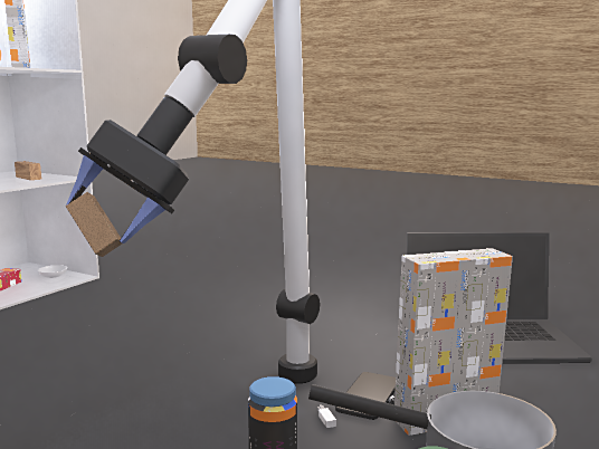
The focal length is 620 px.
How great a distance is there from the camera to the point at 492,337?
0.98 metres

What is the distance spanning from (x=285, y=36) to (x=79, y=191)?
1.440ft

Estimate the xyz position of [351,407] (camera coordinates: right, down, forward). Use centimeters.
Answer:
(7.3, 25.6, 85.1)

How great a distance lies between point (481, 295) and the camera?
0.95 metres

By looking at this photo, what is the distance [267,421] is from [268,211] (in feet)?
6.85

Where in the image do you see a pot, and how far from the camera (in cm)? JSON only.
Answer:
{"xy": [483, 429], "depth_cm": 92.1}

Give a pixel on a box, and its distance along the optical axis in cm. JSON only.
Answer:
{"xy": [94, 225], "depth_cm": 71.5}

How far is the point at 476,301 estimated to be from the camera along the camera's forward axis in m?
0.95

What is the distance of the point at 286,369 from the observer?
113.8 cm

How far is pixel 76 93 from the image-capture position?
1.70 metres

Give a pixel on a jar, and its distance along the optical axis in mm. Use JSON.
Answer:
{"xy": [273, 436], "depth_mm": 785}

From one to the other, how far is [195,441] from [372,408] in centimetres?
29.4

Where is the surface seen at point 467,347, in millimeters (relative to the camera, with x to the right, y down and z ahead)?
(266, 195, 965)

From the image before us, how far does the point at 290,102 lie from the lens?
40.35 inches

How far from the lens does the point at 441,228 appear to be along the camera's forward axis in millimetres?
2511

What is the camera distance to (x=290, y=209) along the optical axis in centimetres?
107.5
